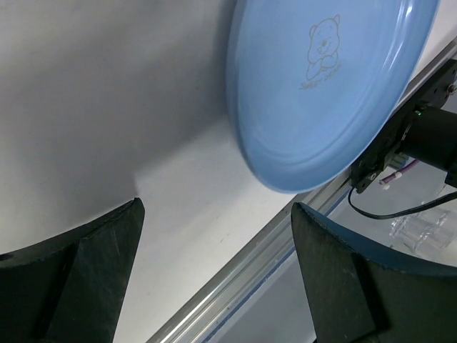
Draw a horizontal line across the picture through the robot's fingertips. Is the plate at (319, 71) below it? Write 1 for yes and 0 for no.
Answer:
0
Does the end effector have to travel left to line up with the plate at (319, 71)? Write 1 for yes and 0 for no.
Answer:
0
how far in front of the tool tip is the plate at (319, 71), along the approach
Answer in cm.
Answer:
10.5 centimeters
